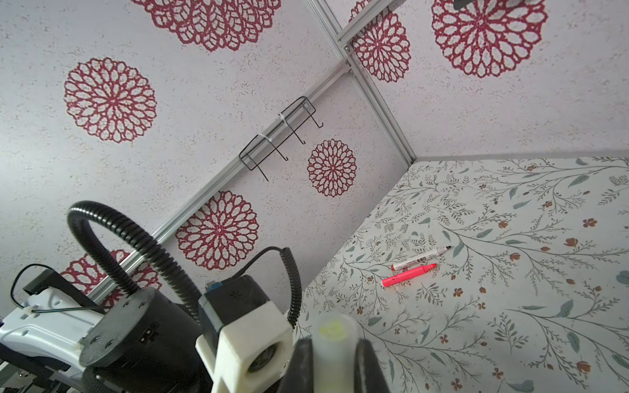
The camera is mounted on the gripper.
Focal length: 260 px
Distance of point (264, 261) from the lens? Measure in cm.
79.2 centimeters
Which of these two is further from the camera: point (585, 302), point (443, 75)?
point (443, 75)
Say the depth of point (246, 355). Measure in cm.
12.0 centimeters
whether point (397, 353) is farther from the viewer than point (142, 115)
no
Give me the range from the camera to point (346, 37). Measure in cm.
74.2 centimeters
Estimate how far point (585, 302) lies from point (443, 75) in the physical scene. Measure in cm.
50.5 centimeters
